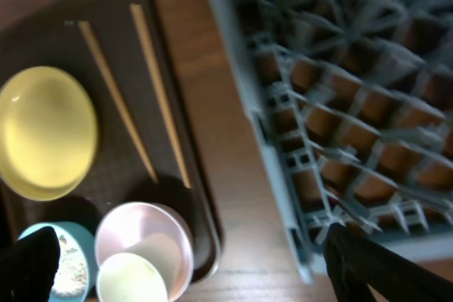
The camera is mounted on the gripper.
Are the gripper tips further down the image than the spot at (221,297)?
no
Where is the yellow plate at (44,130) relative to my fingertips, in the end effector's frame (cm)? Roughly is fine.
21 to the left, then 7 down, then 30 forward
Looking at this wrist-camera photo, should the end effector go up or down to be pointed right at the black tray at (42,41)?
up
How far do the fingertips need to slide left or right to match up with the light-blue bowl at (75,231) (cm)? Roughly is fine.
15 to the left
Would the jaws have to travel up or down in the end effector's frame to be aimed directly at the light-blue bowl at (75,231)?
down
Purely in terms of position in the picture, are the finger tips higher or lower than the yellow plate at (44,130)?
lower
